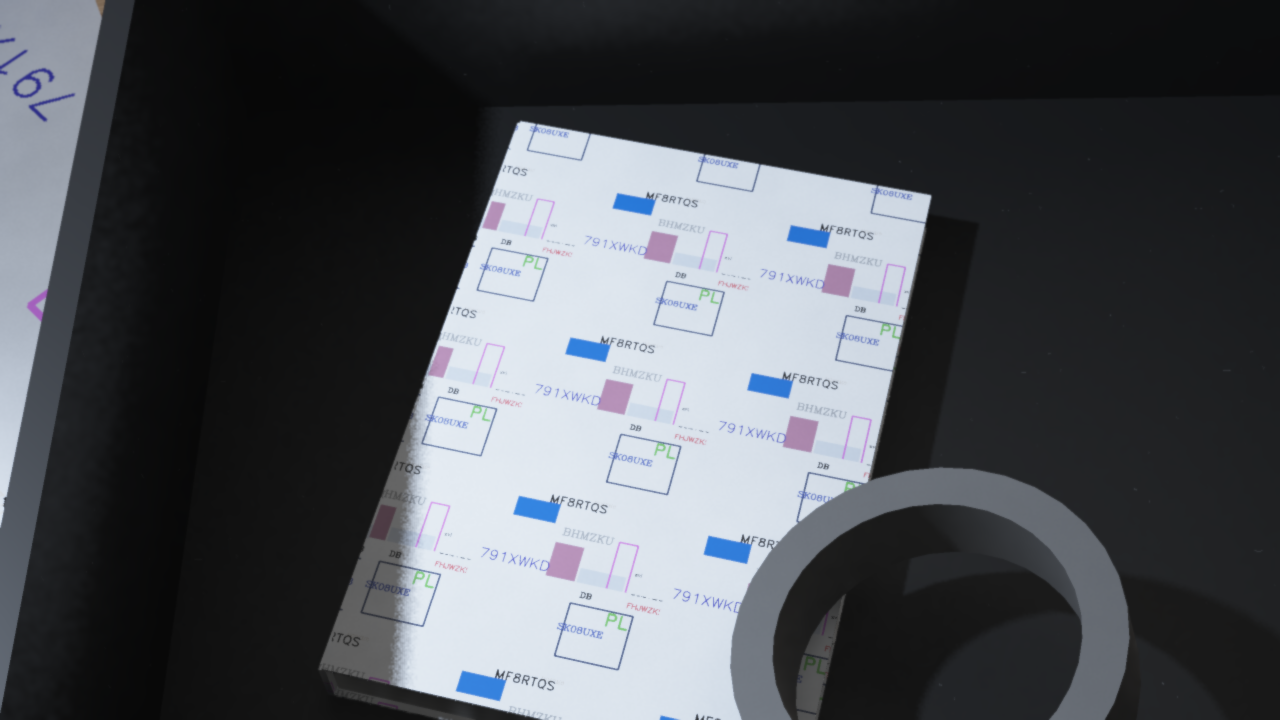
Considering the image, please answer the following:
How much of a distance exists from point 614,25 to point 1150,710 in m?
0.257

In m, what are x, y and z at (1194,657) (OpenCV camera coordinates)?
(0.149, 0.080, 0.548)

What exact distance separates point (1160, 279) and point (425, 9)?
0.237m

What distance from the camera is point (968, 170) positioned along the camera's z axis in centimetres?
63.9

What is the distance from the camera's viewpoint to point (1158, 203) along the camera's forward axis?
63.0cm

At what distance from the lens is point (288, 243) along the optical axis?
2.075 ft

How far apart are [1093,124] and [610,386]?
18.6cm

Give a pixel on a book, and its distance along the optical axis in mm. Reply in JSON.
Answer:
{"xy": [626, 433], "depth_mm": 571}

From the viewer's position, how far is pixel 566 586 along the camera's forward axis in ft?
1.792

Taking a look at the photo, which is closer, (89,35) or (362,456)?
(362,456)

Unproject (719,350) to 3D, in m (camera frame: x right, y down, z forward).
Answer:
(0.023, -0.003, 0.585)

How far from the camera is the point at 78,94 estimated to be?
672 millimetres

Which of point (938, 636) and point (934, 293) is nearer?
point (938, 636)

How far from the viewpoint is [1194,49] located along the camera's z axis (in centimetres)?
63.4

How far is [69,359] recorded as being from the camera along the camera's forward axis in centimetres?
47.3

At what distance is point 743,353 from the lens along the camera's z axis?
0.585 m

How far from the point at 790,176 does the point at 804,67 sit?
0.044 metres

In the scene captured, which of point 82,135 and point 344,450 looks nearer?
point 82,135
